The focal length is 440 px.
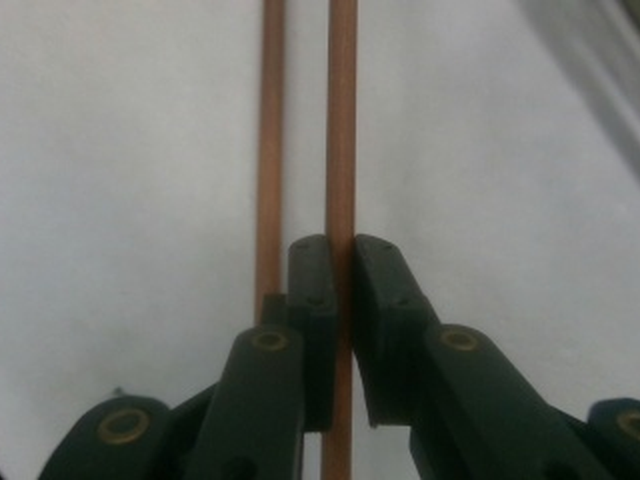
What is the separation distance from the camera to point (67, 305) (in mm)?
134

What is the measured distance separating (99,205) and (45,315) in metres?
0.039

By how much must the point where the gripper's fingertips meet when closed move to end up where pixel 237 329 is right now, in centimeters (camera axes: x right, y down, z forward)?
(-3.0, 2.2, 2.4)

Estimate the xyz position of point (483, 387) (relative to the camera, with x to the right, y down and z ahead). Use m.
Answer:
(0.022, 0.020, 0.060)

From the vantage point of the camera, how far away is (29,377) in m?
0.133

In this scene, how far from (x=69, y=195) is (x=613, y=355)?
0.594 ft

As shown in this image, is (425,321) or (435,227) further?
(435,227)

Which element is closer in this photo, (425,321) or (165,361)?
(425,321)

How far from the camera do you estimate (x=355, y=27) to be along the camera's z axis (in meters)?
0.118

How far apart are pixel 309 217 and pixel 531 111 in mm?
78

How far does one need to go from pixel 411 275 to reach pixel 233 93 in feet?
0.282

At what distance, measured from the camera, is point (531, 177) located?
0.141m

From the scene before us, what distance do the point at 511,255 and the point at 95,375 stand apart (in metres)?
0.138

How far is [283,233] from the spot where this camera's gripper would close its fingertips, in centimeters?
3.0

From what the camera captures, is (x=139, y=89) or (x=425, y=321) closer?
(x=425, y=321)

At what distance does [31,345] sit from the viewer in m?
0.133

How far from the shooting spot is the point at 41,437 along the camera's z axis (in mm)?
134

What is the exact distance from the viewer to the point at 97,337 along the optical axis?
0.441ft

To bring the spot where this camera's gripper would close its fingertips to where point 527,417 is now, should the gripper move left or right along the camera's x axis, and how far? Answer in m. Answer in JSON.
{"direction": "right", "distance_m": 0.021}

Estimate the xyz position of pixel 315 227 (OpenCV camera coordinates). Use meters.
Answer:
(-0.002, -0.004, 0.137)

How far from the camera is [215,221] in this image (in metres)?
0.136

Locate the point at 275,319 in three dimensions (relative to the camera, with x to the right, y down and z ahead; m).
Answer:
(-0.008, 0.014, 0.080)

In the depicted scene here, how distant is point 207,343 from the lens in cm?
13.7

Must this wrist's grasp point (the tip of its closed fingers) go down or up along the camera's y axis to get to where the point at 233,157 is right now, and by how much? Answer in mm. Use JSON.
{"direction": "up", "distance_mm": 33}

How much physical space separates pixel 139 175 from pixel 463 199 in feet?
0.336
